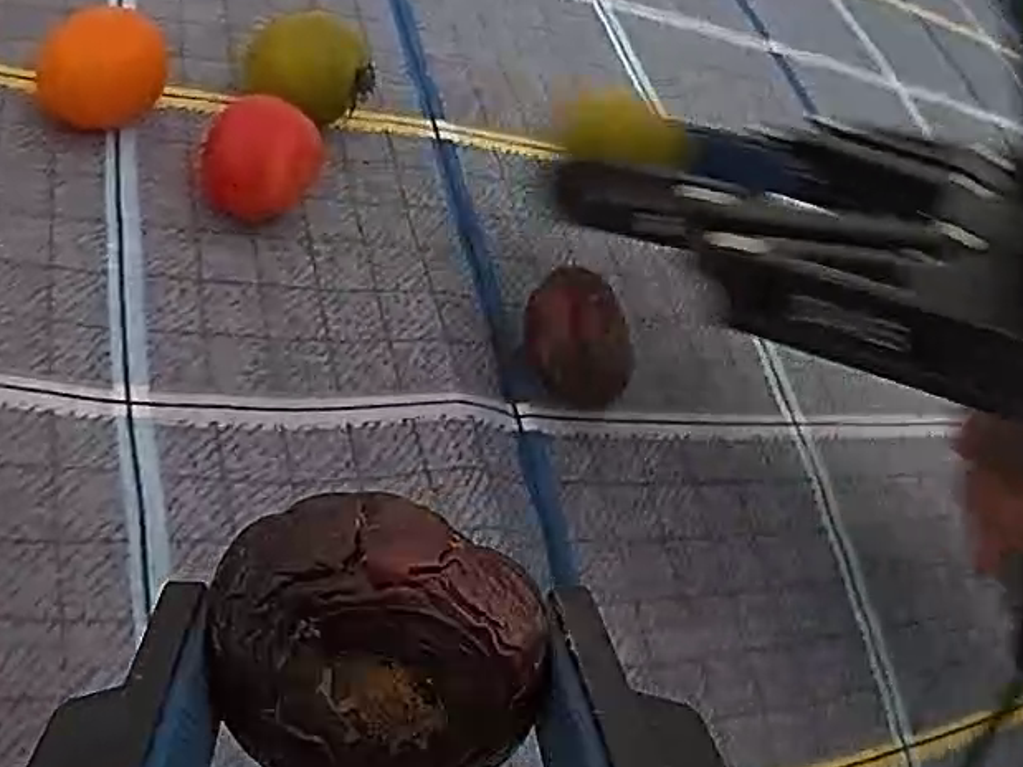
If the red tomato located at <261, 149> tows the dark cracked fruit located at <574, 321> behind it, which way is the pair heading in the image, right or left?

Left.

If the wrist camera were aimed at the red tomato located at <261, 149>, which way should it pan to aim at the dark cracked fruit located at <574, 321>, left or right?

Right.

Moving straight at a fixed speed, which of the dark wrinkled fruit located at <380, 657> or the dark cracked fruit located at <574, 321> would take the camera more seconds to touch?

The dark cracked fruit.

